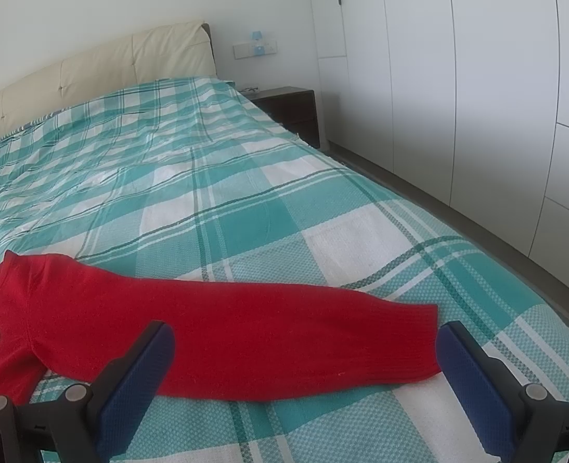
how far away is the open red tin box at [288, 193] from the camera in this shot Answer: I can't tell, because I don't see any open red tin box.
What's the depth of the white wardrobe at [534, 57] in this frame? Answer: 55.2 cm
How far does the surface at [554, 77] sit from the surface at [271, 136]? Answer: 73.5 cm
